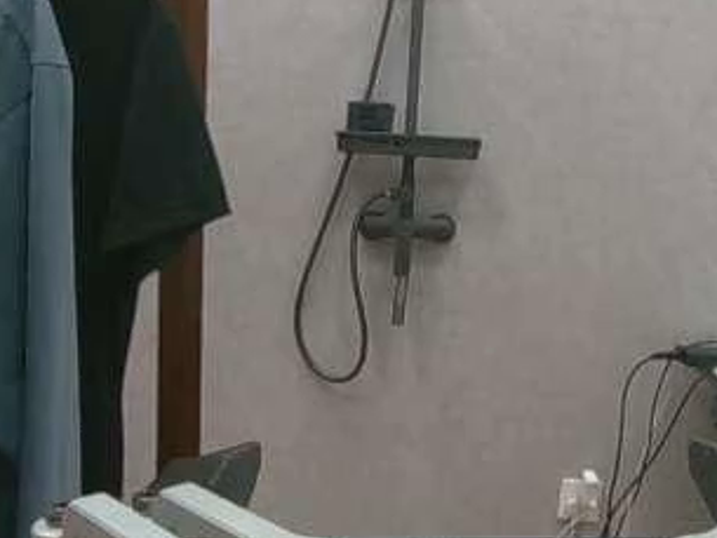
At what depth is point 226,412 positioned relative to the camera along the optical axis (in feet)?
6.607

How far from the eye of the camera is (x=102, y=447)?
2.538 ft

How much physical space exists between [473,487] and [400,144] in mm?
750

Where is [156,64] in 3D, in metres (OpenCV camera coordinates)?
(-0.160, -0.163, 0.749)

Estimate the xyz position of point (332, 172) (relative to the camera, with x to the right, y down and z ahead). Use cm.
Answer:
(-5.0, -19.9, 192.9)

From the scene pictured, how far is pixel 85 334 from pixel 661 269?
140.4cm

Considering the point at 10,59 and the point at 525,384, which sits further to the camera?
the point at 525,384

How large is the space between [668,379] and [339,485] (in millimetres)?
728

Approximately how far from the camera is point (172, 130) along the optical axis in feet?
2.460

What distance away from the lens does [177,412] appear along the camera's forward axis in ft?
3.661

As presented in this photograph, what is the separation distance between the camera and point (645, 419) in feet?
6.194

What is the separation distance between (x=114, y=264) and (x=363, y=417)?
1.294 metres

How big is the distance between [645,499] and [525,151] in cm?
76.4

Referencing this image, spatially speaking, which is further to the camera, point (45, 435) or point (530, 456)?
point (530, 456)

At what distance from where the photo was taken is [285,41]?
190.9 cm

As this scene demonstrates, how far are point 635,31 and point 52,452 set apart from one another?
1532 mm

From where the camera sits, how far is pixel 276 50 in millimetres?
1914

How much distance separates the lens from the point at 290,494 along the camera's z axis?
2.019 meters

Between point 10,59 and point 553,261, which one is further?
point 553,261

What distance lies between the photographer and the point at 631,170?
1.859 meters

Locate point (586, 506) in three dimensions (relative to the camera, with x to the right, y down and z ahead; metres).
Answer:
(0.480, 0.499, 1.923)
